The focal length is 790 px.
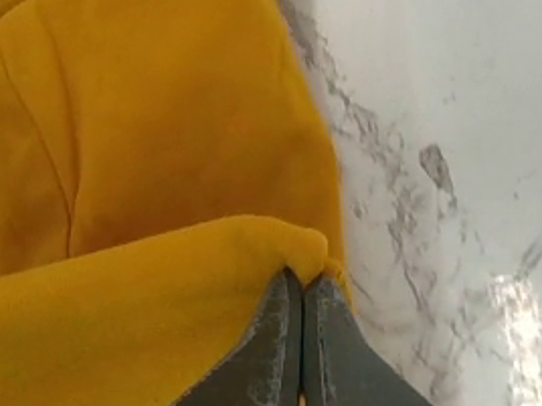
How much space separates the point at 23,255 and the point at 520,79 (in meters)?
0.15

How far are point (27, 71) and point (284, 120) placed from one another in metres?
0.07

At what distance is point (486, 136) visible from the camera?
23.1 centimetres

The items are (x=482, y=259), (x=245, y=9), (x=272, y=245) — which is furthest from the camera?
(x=482, y=259)

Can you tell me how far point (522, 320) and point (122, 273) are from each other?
12.9 cm

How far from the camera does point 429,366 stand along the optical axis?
0.23 m

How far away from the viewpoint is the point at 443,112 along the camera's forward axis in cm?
23.3

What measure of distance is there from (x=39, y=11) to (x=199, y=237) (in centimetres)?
10.0

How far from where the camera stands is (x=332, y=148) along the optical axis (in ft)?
0.75

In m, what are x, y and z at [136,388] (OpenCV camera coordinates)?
(-0.026, 0.036, 0.157)

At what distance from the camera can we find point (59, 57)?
22.1cm

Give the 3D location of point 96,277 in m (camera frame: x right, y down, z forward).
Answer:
(-0.034, 0.015, 0.158)

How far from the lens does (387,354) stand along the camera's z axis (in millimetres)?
237

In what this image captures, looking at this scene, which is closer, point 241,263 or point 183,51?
point 241,263

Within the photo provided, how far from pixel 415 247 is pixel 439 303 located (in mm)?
18

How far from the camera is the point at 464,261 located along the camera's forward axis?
0.23 meters

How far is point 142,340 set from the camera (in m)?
0.16

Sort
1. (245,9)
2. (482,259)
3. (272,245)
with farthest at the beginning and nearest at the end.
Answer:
(482,259) → (245,9) → (272,245)

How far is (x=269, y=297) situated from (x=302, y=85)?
10.1cm

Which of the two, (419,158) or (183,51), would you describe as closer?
(183,51)

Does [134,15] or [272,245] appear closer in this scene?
[272,245]

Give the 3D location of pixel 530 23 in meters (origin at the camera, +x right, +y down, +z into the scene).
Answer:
(0.077, -0.053, 0.229)

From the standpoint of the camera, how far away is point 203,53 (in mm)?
214
